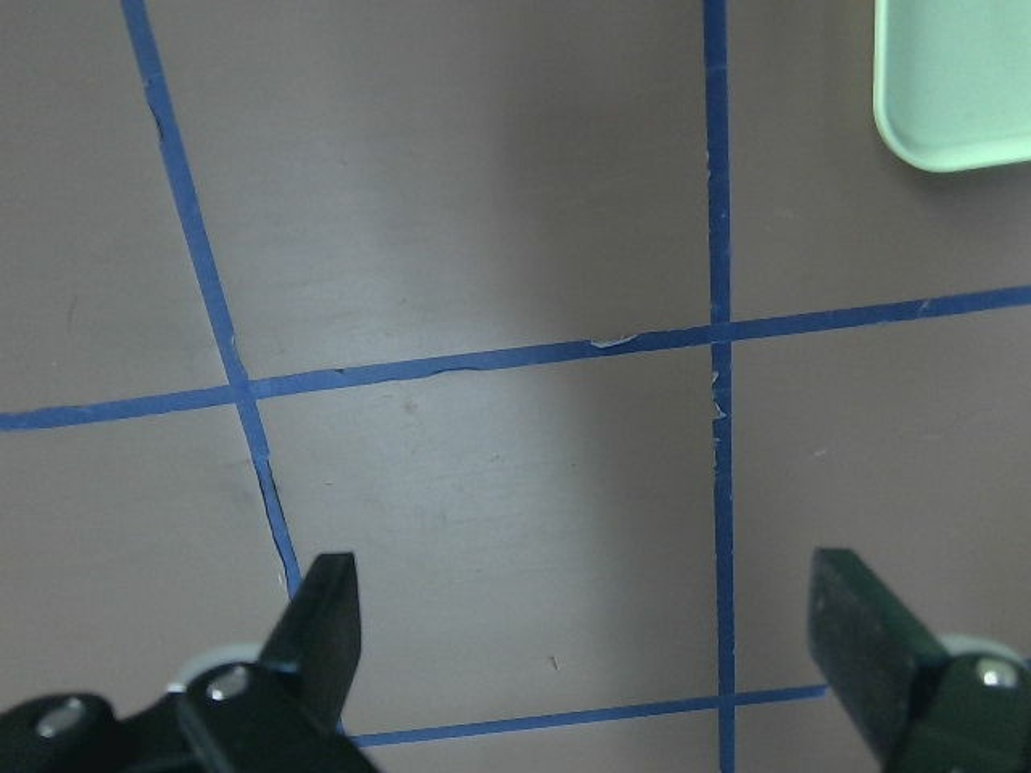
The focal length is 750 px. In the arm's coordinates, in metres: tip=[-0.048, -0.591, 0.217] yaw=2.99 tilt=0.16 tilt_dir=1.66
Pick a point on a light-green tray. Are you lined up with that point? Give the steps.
Light-green tray: at (951, 57)
Going straight down, the gripper lands at: (543, 304)
Offset right in the picture ≈ 0.179 m
Offset up in the picture ≈ 0.107 m
Picture right, in the arm's axes = (cos(yaw), sin(yaw)) = (cos(2.99), sin(2.99)) = (-0.989, 0.151)
Picture up, in the arm's axes = (-sin(yaw), cos(yaw)) = (-0.151, -0.989)
Move = offset right × picture right + offset up × picture up = 0.179 × (-0.989, 0.151) + 0.107 × (-0.151, -0.989) = (-0.193, -0.079) m
New position = tip + move = (-0.048, -0.591) + (-0.193, -0.079) = (-0.241, -0.670) m
Distance to move = √((-0.193)² + (-0.079)²) = 0.209 m
Lined up (within 0.02 m)? 0.209 ≥ 0.02, so no
